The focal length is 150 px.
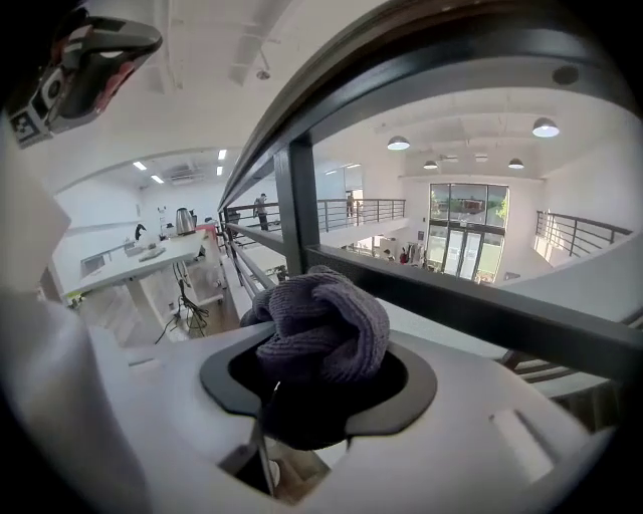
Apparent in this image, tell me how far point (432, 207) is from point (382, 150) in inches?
127.77

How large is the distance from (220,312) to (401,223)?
22.069ft

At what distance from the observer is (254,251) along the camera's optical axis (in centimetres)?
282.6

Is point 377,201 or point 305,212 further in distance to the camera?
point 377,201

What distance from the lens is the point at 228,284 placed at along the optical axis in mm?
1586

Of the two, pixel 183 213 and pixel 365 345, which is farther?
pixel 183 213

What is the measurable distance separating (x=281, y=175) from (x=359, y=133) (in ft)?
16.84

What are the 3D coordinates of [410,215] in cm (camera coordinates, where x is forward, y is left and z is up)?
(619.3, -412.6, 164.2)

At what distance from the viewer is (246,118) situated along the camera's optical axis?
2.13 m

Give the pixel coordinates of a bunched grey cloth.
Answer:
[325,319]

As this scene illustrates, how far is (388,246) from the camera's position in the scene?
289.27 inches

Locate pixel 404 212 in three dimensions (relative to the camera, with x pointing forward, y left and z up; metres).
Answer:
(6.378, -3.929, 1.815)

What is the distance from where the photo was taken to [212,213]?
20.320 ft

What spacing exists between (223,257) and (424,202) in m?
7.36

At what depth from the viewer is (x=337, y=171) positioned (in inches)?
210.33

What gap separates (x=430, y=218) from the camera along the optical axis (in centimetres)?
567.7

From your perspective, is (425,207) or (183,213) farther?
(425,207)

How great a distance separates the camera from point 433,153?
439.5cm
